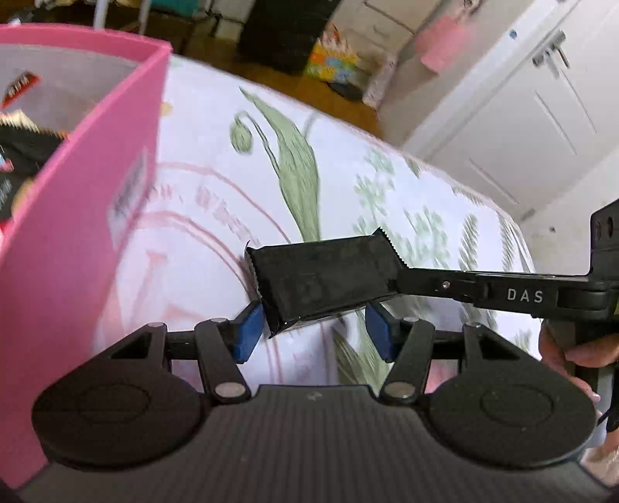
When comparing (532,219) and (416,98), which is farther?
(532,219)

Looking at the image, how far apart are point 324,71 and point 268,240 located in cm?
149.4

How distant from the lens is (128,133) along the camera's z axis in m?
0.100

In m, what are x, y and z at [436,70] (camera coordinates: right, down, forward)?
(0.540, -0.753, 1.040)

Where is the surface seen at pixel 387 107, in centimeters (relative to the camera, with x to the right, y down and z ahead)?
(39.8, -71.9, 141.9)

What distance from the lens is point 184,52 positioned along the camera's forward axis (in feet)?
3.166

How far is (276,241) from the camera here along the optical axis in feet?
0.667

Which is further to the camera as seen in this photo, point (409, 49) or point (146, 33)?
point (409, 49)

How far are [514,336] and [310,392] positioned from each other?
342 mm

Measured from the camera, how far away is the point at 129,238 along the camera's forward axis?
0.154 m

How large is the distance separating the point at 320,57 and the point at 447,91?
70.0 centimetres

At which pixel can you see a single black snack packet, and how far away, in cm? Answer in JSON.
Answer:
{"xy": [325, 276], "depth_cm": 16.9}

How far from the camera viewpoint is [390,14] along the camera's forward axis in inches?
46.06

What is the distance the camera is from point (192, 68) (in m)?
0.283

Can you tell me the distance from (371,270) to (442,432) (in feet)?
0.456

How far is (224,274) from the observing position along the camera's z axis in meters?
0.173

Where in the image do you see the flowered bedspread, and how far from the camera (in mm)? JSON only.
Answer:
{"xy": [216, 127], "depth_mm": 239}

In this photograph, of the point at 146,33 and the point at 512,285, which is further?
the point at 146,33

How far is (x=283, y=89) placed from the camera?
1.201 meters
